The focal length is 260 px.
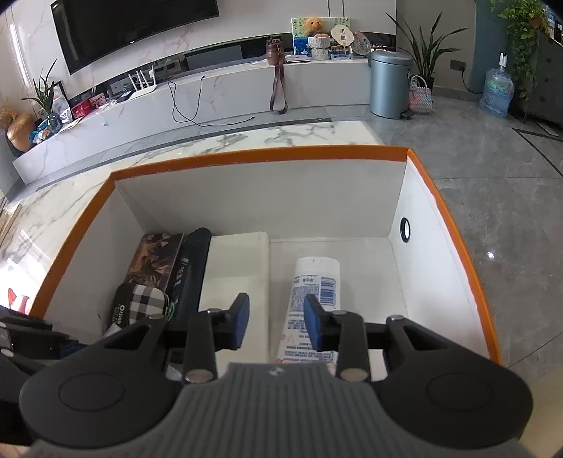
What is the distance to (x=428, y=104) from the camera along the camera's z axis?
1.36 meters

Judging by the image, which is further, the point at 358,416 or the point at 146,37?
the point at 146,37

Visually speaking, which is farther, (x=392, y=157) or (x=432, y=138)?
(x=432, y=138)

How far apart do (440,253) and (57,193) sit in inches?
29.36

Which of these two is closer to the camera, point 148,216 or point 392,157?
point 392,157

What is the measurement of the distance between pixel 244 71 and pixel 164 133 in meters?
0.67

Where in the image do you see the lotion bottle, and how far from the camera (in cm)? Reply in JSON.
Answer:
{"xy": [316, 282], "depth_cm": 22.6}

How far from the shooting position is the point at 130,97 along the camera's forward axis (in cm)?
140.6

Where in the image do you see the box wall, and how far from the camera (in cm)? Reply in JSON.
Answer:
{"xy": [404, 229], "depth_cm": 23.0}

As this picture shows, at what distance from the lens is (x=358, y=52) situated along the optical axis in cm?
135.7

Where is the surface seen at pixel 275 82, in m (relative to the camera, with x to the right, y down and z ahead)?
(-0.012, -0.946, 1.411)

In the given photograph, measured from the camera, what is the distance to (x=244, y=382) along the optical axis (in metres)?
0.05

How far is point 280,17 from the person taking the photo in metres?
1.27

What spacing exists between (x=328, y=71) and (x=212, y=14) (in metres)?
0.82

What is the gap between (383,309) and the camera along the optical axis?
0.23 metres

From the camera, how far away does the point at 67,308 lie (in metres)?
0.16

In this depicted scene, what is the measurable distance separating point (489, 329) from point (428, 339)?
0.06 meters

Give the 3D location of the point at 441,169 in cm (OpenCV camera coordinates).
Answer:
(75.2, -31.3, 101.7)

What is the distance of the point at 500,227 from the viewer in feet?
2.48
